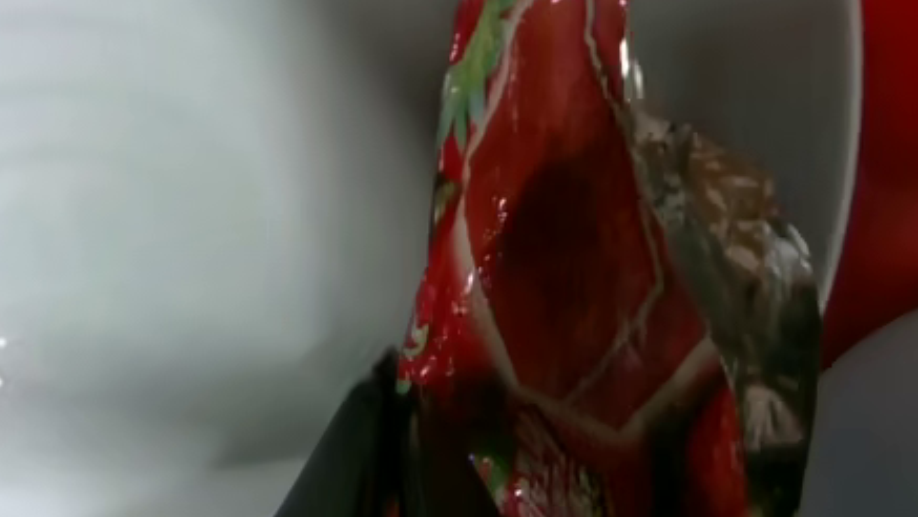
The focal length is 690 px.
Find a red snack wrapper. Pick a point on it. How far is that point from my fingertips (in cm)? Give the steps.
Where the fingertips would meet: pixel (388, 418), depth ≈ 9.5 cm
Red snack wrapper: pixel (616, 303), depth ≈ 7.9 cm
Ahead = object depth - fingertip depth = 7.9 - 9.5 = -1.6 cm
Right of the fingertips ≈ 2.7 cm
Down from the fingertips ≈ -1.9 cm
Total distance = √(ahead² + right² + down²) = √((-1.6)² + 2.7² + (-1.9)²) = 3.7 cm
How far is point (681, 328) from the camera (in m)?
0.08
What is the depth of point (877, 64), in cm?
10.8
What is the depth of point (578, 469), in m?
0.08
